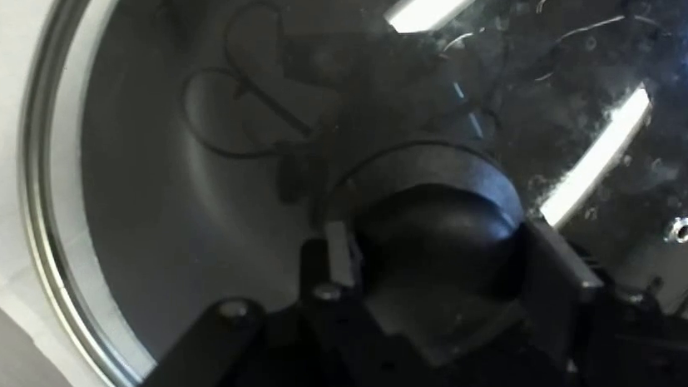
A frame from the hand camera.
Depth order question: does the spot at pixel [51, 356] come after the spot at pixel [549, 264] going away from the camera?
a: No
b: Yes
b: Yes
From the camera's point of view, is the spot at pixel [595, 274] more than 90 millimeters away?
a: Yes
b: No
a: Yes
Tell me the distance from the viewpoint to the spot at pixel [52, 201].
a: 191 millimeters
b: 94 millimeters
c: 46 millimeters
a: 191 millimeters
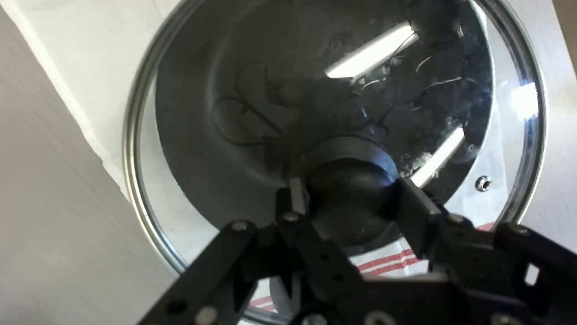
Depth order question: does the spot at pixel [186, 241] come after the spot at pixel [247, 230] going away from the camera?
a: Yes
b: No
a: Yes
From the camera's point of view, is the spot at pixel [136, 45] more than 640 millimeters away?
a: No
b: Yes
a: No
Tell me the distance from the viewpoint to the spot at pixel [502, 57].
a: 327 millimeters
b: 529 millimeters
a: 327 millimeters
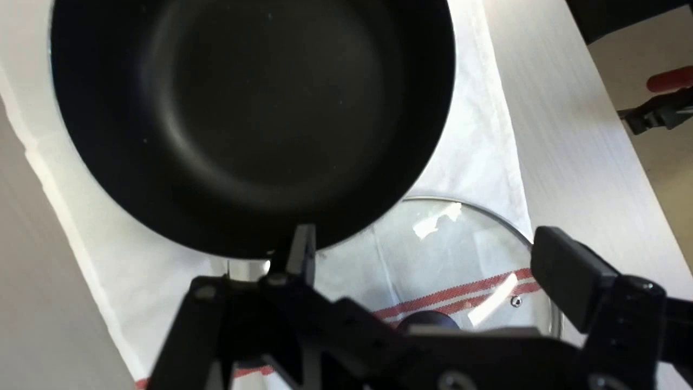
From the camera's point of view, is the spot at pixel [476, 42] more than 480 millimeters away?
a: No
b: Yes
a: No
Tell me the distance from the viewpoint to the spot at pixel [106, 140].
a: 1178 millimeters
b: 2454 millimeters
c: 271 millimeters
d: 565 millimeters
c: 271 millimeters
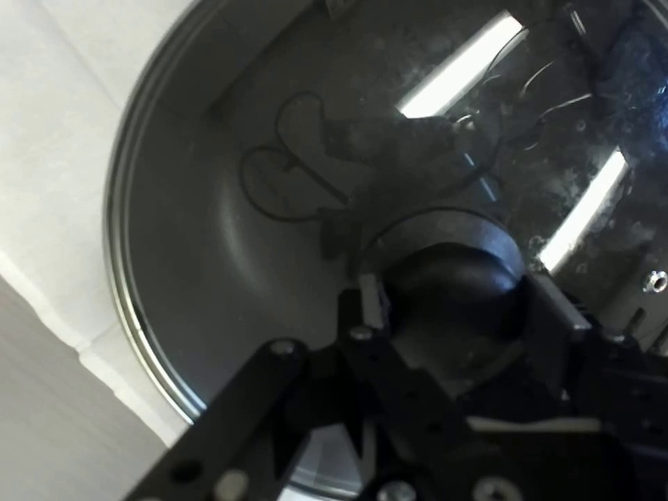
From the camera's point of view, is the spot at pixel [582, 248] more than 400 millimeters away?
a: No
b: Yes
a: No
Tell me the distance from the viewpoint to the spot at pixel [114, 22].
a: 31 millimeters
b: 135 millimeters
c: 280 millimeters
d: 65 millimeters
c: 280 millimeters
